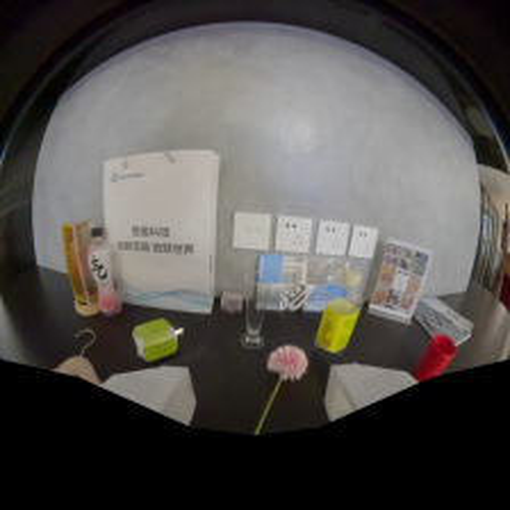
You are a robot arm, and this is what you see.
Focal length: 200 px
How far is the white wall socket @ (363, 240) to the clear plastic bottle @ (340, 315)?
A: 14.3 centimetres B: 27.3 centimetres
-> B: 27.3 centimetres
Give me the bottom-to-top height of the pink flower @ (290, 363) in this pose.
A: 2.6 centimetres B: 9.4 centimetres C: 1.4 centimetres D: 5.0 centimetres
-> D: 5.0 centimetres
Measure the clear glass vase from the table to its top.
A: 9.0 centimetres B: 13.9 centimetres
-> B: 13.9 centimetres
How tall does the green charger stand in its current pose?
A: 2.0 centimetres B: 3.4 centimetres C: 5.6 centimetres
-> C: 5.6 centimetres
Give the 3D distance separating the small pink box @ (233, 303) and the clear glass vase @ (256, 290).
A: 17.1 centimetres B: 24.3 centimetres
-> A: 17.1 centimetres
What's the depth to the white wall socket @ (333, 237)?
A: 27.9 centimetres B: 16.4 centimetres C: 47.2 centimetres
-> C: 47.2 centimetres
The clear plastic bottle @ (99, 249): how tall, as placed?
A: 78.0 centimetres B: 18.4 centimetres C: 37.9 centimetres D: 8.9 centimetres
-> B: 18.4 centimetres
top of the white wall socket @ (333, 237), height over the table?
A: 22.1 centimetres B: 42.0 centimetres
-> A: 22.1 centimetres
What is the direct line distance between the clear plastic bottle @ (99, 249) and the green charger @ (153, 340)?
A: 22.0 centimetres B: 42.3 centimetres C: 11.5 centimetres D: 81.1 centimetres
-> A: 22.0 centimetres
